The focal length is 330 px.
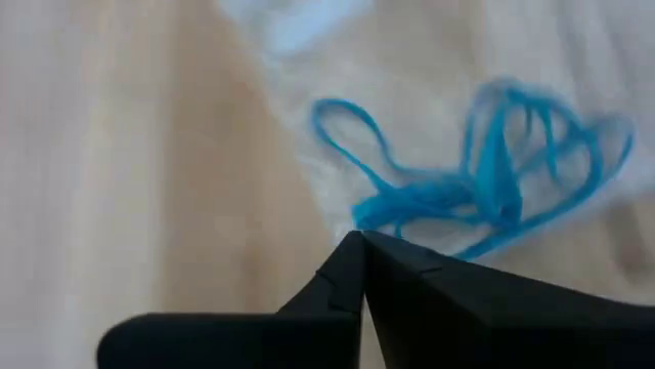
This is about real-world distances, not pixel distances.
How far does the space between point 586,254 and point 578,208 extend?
0.01 metres

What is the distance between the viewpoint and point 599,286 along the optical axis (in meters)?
0.11

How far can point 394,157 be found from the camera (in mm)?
128

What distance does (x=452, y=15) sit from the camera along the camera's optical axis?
0.14m

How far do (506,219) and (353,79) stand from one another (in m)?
0.08

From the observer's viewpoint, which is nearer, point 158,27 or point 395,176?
point 395,176

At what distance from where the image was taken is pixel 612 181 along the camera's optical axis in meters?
0.11

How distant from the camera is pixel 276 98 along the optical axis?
0.473ft

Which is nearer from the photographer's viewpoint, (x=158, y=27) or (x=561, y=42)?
(x=561, y=42)

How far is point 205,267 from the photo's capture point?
13.5cm

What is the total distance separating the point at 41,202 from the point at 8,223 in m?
0.02

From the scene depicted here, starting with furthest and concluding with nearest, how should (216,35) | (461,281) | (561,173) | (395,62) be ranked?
(216,35), (395,62), (561,173), (461,281)

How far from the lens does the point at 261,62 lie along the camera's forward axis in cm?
15.0

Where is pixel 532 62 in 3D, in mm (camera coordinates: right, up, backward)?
(77, 47, -125)

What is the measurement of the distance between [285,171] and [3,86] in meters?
0.17

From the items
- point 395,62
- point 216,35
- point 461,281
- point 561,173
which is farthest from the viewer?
point 216,35

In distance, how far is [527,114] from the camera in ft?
0.40

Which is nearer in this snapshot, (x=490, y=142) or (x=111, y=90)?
(x=490, y=142)

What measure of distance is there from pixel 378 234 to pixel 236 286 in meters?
0.07

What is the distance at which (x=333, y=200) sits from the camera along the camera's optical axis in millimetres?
130

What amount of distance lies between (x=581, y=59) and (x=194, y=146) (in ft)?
0.52

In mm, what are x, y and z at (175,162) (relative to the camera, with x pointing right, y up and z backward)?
(-69, 11, -148)

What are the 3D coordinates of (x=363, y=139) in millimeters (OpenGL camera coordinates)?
(14, 19, -132)
